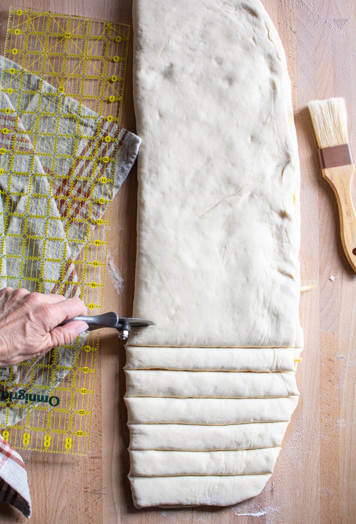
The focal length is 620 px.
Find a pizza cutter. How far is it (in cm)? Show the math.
Location: (110, 323)
Endpoints: (63, 320), (151, 325)
Apparent size = √((151 - 63)² + (325 - 320)²) = 88 px
Actual size ≈ 10.0 cm
Depth = focal length × actual size / apparent size = 620 × 10.0 / 88 = 70.5 cm
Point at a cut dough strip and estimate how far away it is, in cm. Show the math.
Location: (213, 359)
Endpoints: (126, 358), (298, 358)
Apparent size = 298 - 126 = 172 px
Actual size ≈ 21.0 cm
Depth = focal length × actual size / apparent size = 620 × 21.0 / 172 = 75.7 cm
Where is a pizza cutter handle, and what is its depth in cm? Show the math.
Location: (97, 320)
Endpoints: (61, 322), (118, 319)
Apparent size = √((118 - 61)² + (322 - 319)²) = 57 px
Actual size ≈ 6.5 cm
Depth = focal length × actual size / apparent size = 620 × 6.5 / 57 = 70.7 cm
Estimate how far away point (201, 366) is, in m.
0.761
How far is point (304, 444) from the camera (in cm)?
80.5
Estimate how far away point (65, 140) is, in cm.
81.1
